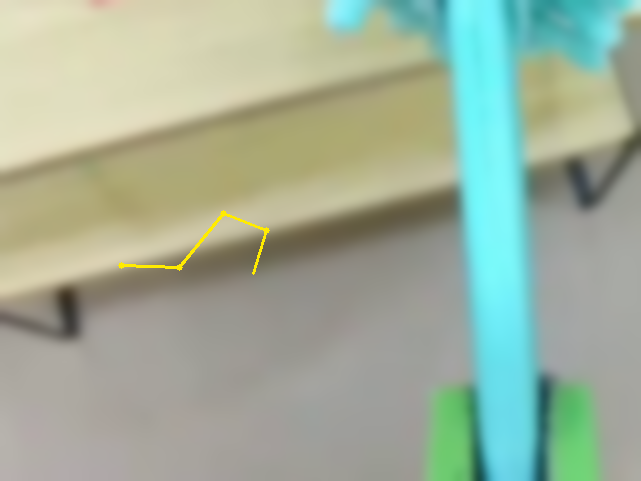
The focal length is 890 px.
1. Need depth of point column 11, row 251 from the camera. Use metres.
0.505 m
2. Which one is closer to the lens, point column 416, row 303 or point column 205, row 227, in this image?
point column 205, row 227
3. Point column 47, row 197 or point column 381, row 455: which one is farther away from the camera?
point column 381, row 455
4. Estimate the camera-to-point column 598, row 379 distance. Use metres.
0.616 m
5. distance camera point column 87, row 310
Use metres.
0.663 m
